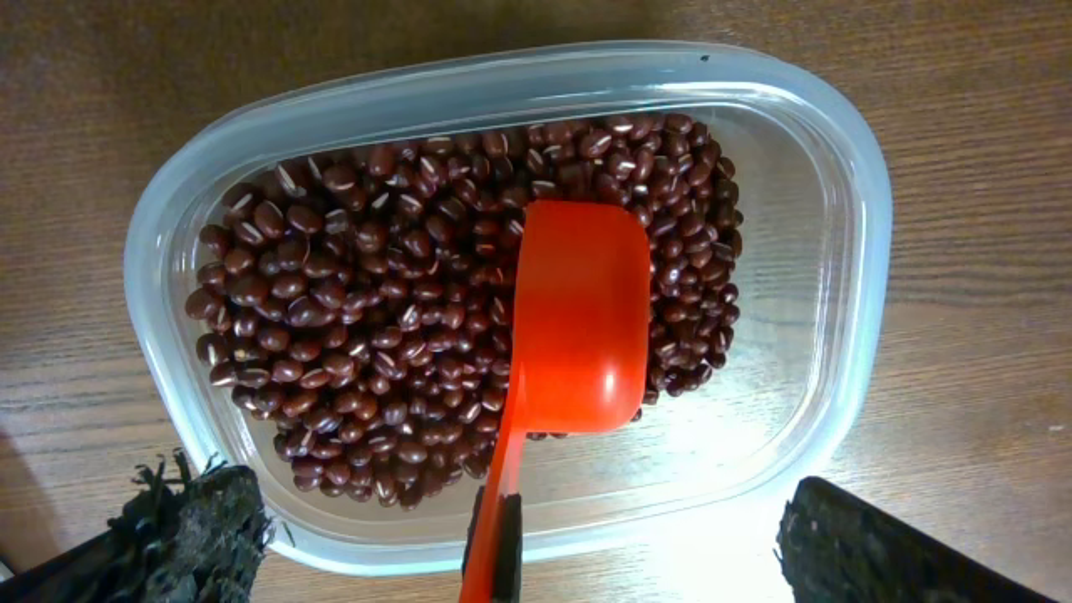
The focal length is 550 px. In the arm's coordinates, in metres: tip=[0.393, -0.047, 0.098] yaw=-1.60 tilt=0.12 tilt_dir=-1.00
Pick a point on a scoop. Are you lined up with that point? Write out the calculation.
Scoop: pixel (578, 365)
Where the gripper would land: (518, 405)
Error right in the picture ≈ 0.013 m
Error up in the picture ≈ 0.010 m
Picture right, in the arm's axes = (cos(yaw), sin(yaw)) = (cos(-1.60), sin(-1.60)) = (-0.029, -1.000)
Picture up, in the arm's axes = (-sin(yaw), cos(yaw)) = (1.000, -0.029)
Move = error right · picture right + error up · picture up = 0.013 · (-0.029, -1.000) + 0.010 · (1.000, -0.029) = (0.010, -0.013) m
Target = tip + move = (0.393, -0.047) + (0.010, -0.013) = (0.403, -0.060) m
Length of the move = √(0.010² + (-0.013)²) = 0.016 m
Lined up (within 0.02 m)? 0.016 < 0.02, so yes
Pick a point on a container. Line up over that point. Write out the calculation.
Container: pixel (709, 463)
Where the gripper would land: (518, 405)
Error right in the picture ≈ 0.086 m
Error up in the picture ≈ -0.080 m
Picture right, in the arm's axes = (cos(yaw), sin(yaw)) = (cos(-1.60), sin(-1.60)) = (-0.029, -1.000)
Picture up, in the arm's axes = (-sin(yaw), cos(yaw)) = (1.000, -0.029)
Move = error right · picture right + error up · picture up = 0.086 · (-0.029, -1.000) + (-0.080) · (1.000, -0.029) = (-0.082, -0.084) m
Target = tip + move = (0.393, -0.047) + (-0.082, -0.084) = (0.311, -0.131) m
Length of the move = √((-0.082)² + (-0.084)²) = 0.117 m
Lined up before moving (within 0.02 m)? 0.117 ≥ 0.02, so no
